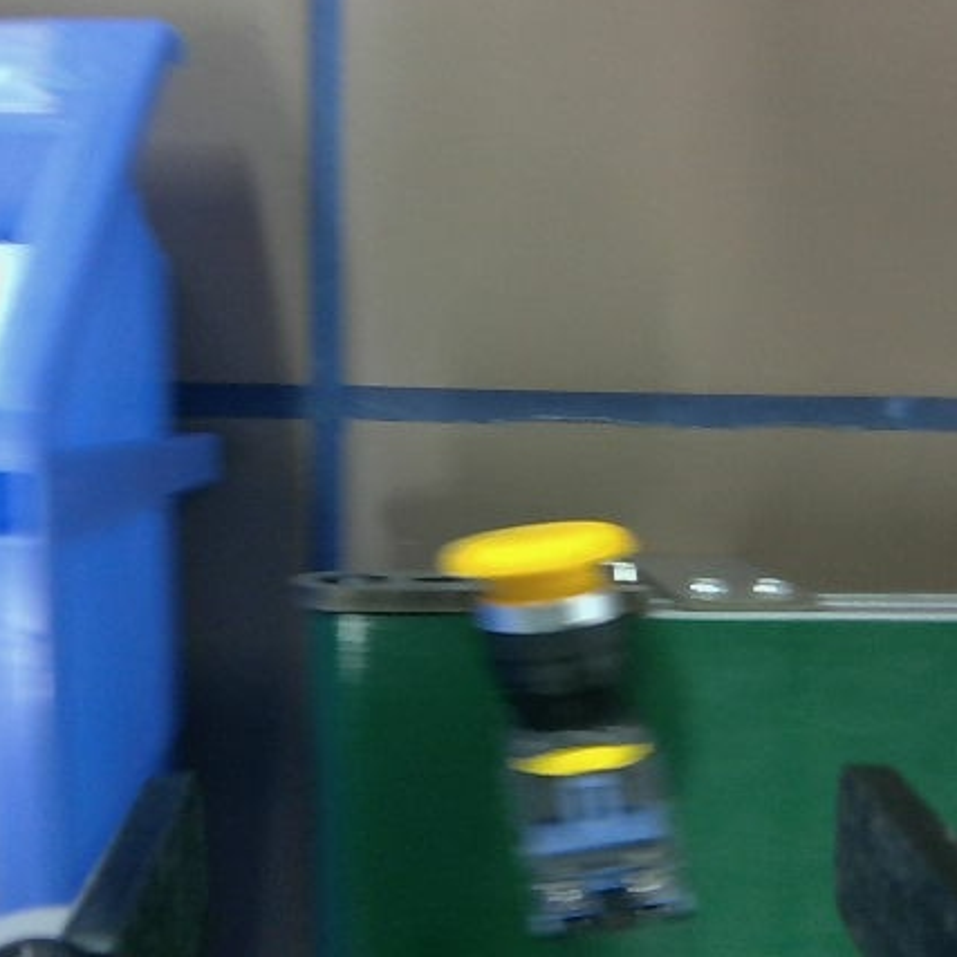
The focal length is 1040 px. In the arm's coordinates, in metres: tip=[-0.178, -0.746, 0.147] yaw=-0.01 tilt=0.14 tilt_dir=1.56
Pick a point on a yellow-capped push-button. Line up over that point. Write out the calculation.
Yellow-capped push-button: pixel (536, 563)
Where the gripper would land: (487, 684)
Offset right in the image ≈ 0.011 m
Offset up in the image ≈ 0.028 m
Image right, in the arm's axes = (cos(yaw), sin(yaw)) = (cos(-0.01), sin(-0.01)) = (1.000, -0.010)
Image up, in the arm's axes = (-sin(yaw), cos(yaw)) = (0.010, 1.000)
Move = offset right · image right + offset up · image up = 0.011 · (1.000, -0.010) + 0.028 · (0.010, 1.000) = (0.011, 0.028) m
Goal = tip + move = (-0.178, -0.746) + (0.011, 0.028) = (-0.167, -0.718) m
Length of the move = √(0.011² + 0.028²) = 0.030 m
Lined up before the move (within 0.02 m)? 0.030 ≥ 0.02, so no
